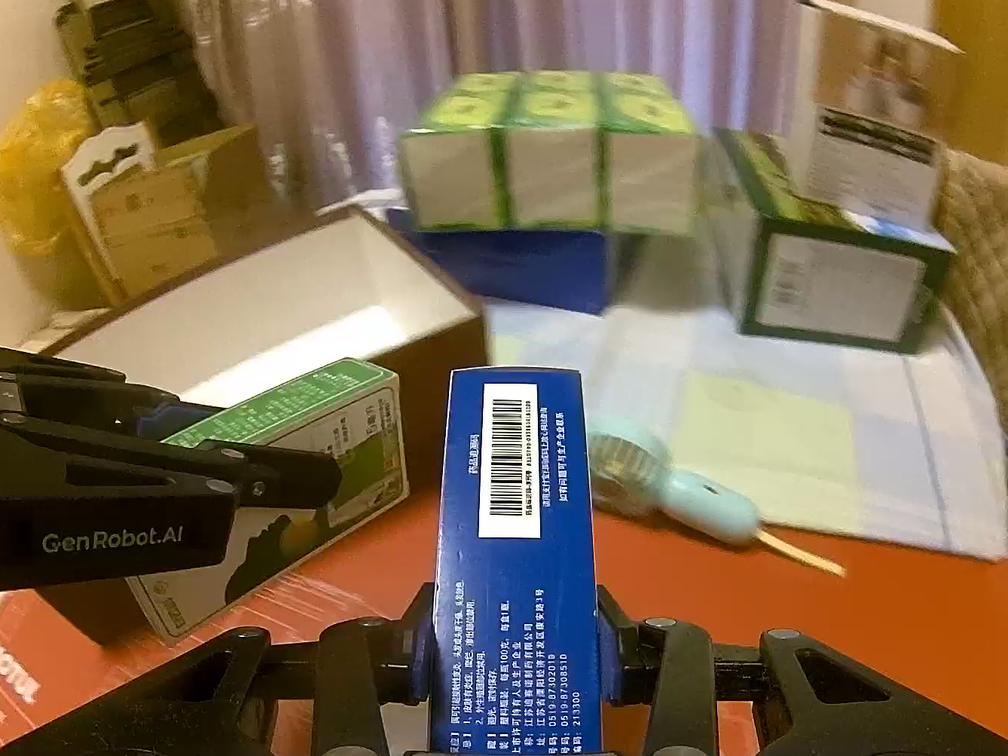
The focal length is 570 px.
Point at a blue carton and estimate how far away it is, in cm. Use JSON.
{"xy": [520, 545], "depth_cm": 12.7}
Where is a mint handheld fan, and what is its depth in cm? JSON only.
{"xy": [674, 492], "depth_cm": 33.8}
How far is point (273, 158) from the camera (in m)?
1.59
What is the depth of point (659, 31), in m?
1.04
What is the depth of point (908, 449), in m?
0.38
